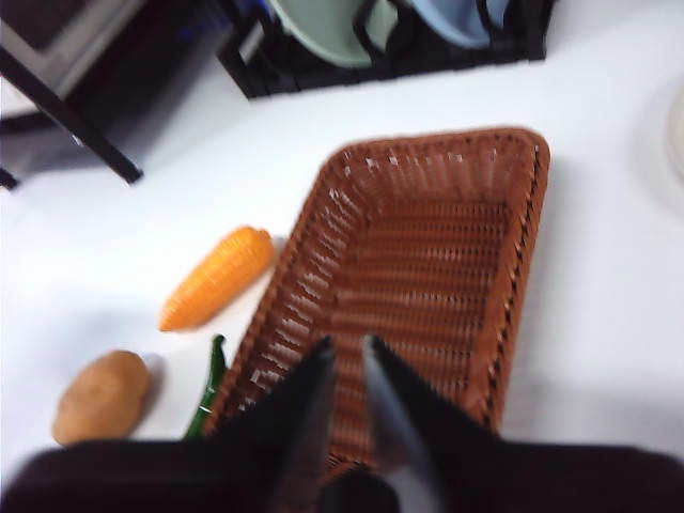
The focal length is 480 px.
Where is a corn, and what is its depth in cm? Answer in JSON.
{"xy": [219, 276], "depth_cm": 44.4}
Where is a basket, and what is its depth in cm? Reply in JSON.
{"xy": [428, 278], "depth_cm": 39.0}
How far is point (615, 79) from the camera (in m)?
0.439
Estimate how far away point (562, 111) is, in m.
0.443
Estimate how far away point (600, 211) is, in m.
0.372
